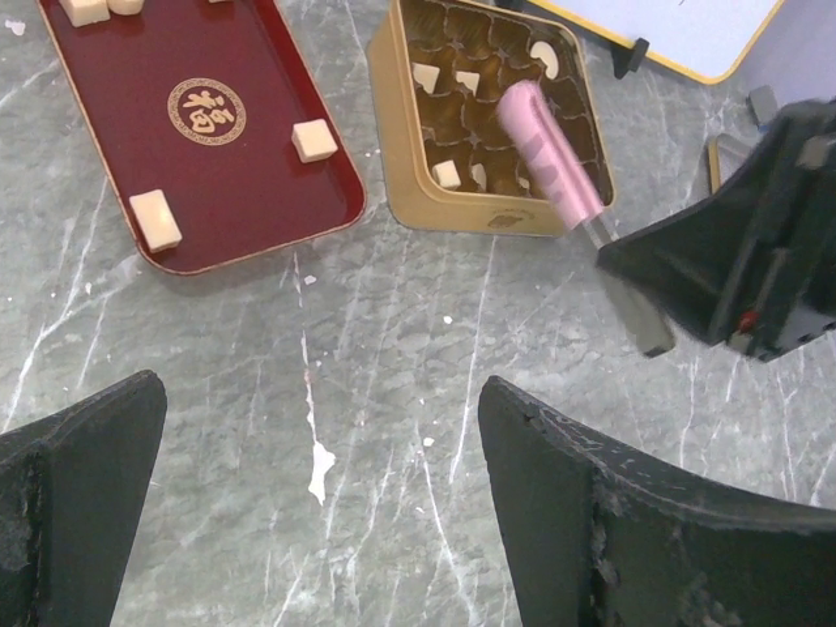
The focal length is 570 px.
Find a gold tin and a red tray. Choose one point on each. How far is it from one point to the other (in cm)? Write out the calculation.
Gold tin: pixel (456, 35), depth ≈ 46.3 cm
Red tray: pixel (256, 201), depth ≈ 40.1 cm
Gap across the image ≈ 21.6 cm
Depth gap = 46.3 − 40.1 = 6.2 cm
Distance = √(gap across the image² + depth gap²) = √(21.6² + 6.2²) = 22.5 cm
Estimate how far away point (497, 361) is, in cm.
44.0
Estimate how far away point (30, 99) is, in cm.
36.5
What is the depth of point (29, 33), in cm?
37.7
